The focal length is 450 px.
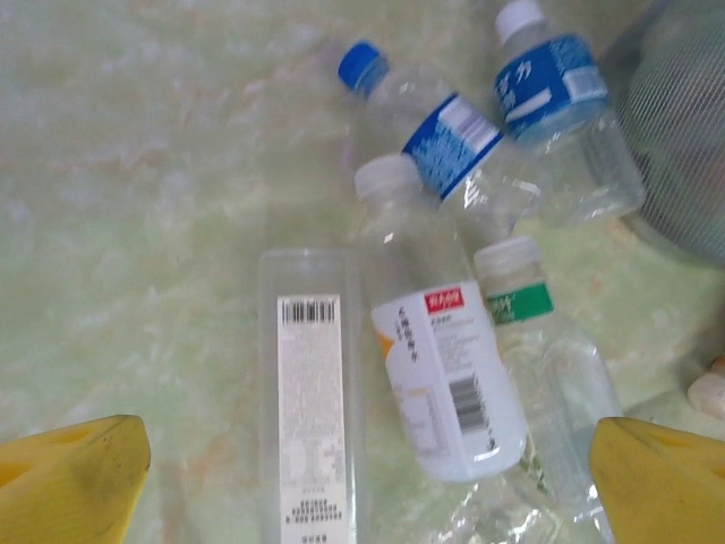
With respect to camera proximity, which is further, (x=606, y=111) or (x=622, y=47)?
(x=622, y=47)

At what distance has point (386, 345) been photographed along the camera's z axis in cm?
25.0

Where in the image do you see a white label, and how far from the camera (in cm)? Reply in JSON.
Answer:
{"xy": [308, 419], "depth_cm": 22.5}

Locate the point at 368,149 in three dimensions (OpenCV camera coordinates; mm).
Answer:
(4, -87, 315)

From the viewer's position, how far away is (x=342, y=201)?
1.004ft

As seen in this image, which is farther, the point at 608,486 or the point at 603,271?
the point at 603,271

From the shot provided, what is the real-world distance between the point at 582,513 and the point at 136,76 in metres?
0.386

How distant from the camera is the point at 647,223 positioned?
32.0 cm

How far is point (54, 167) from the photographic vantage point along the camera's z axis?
280 mm

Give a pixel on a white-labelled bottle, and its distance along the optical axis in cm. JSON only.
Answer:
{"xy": [445, 381], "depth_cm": 23.0}

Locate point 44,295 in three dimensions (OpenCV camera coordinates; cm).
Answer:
(-19.3, 1.4, 26.8)

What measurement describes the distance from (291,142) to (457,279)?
15.1 centimetres

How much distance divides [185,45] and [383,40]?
142 mm

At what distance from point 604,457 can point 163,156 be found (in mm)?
294

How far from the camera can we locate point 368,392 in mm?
288

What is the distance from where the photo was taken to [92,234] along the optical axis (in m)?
0.278

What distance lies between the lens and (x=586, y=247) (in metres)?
0.329

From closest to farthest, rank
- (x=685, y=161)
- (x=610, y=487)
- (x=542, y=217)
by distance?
(x=610, y=487), (x=685, y=161), (x=542, y=217)

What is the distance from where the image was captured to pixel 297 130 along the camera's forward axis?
1.014 ft
